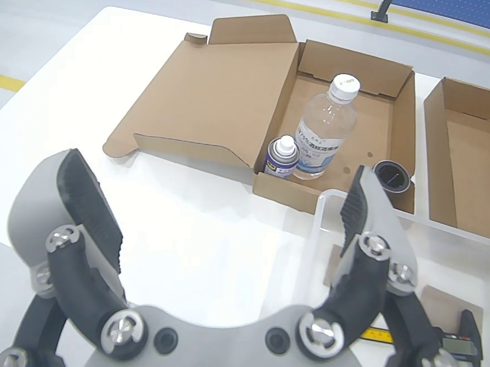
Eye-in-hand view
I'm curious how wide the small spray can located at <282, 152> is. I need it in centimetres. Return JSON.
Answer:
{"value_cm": 4.1}
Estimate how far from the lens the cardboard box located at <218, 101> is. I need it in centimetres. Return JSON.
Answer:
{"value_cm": 47.0}
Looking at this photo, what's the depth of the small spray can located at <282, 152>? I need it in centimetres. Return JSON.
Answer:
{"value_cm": 33.9}
